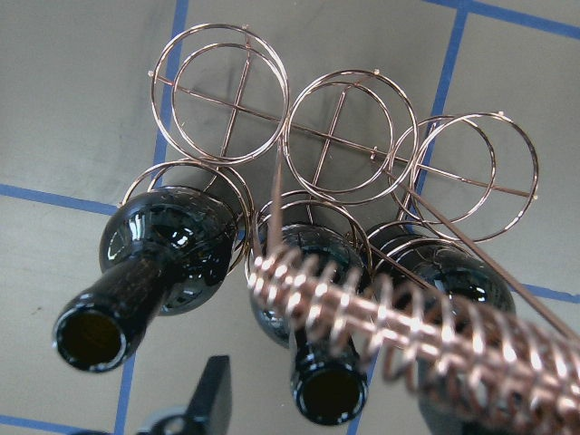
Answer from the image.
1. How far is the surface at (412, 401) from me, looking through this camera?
430 mm
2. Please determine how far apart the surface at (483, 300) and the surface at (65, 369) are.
393 mm
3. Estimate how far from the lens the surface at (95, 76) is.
361 mm
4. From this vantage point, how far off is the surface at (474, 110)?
374 mm
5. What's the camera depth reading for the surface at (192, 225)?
224 mm
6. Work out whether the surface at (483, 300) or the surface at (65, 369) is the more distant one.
the surface at (65, 369)
